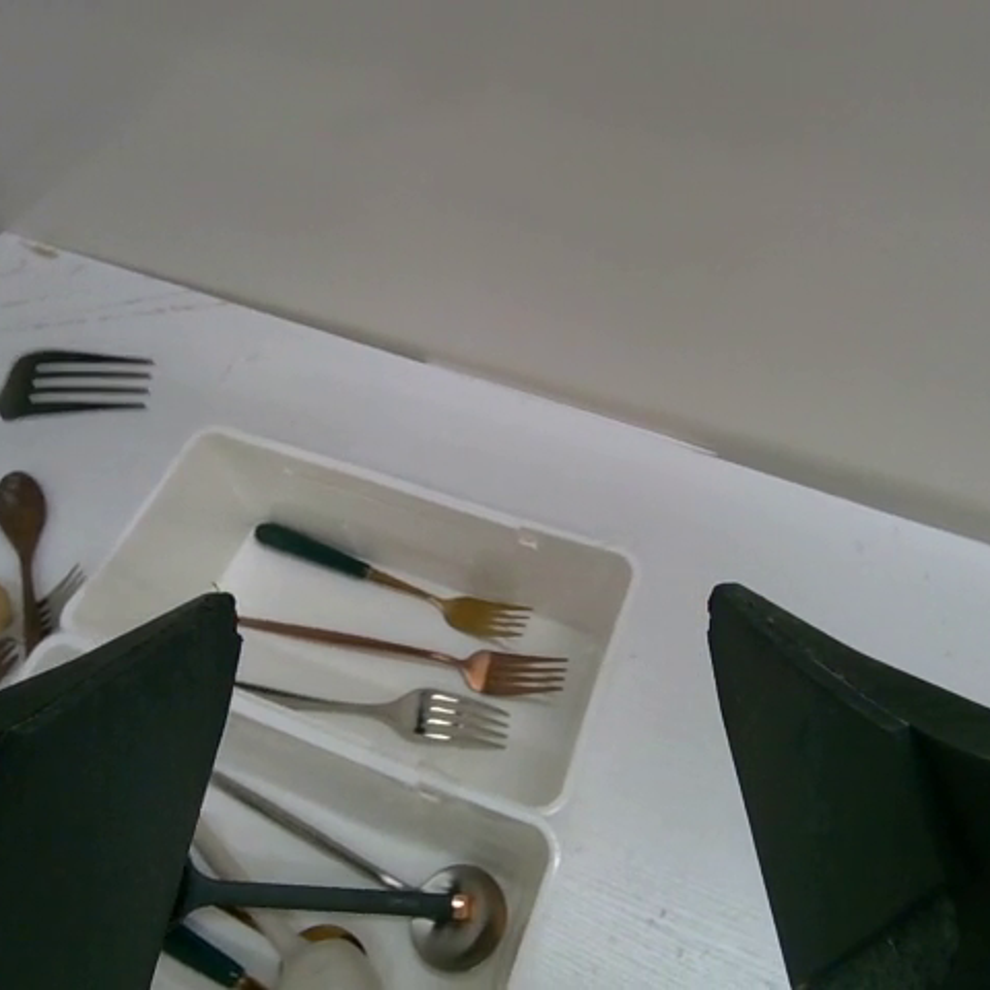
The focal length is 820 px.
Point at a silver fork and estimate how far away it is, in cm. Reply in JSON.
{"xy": [425, 716], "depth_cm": 46.0}
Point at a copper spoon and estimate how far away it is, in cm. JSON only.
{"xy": [17, 496], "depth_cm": 55.2}
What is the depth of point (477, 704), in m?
0.47
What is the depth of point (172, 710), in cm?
11.9
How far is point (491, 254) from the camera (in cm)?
51.2
